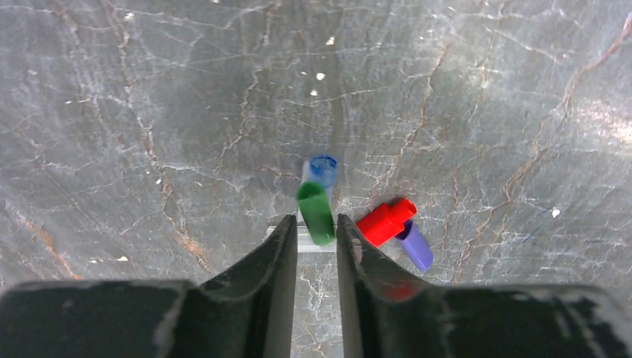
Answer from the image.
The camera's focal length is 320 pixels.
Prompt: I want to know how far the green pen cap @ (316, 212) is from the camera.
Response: 13.0 cm

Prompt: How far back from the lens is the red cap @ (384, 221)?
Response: 15.7 cm

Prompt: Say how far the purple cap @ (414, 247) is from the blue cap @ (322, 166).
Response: 6.7 cm

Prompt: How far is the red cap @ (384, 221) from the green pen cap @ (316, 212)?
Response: 4.3 cm

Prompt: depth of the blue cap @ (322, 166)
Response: 14.2 cm

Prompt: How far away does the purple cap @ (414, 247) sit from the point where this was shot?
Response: 16.6 cm

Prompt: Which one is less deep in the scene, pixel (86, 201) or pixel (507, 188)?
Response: pixel (507, 188)

